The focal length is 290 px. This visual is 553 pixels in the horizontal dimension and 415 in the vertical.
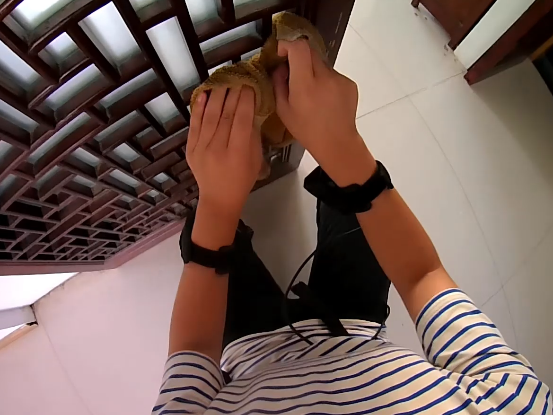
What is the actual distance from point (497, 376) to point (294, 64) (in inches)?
13.24

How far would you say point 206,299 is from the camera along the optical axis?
0.341 metres

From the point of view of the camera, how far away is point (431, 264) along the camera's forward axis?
32.9cm

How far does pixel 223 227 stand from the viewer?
0.334 meters

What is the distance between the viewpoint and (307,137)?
289mm

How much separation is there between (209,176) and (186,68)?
122 mm

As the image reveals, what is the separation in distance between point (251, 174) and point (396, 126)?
0.789 metres

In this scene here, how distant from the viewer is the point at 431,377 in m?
0.208

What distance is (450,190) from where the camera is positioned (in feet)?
2.877

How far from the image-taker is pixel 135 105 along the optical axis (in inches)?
9.82

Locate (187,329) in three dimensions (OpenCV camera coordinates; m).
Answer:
(-0.112, 0.155, 0.335)

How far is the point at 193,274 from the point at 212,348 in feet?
0.341

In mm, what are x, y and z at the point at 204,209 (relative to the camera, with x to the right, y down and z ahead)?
(-83, 2, 331)

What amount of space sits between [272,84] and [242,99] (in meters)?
0.037

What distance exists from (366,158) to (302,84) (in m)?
0.106

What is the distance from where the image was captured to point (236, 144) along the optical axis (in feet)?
0.935

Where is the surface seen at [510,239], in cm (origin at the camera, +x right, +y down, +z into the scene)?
(91.1, 11.6, 85.6)

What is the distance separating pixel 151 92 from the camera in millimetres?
247
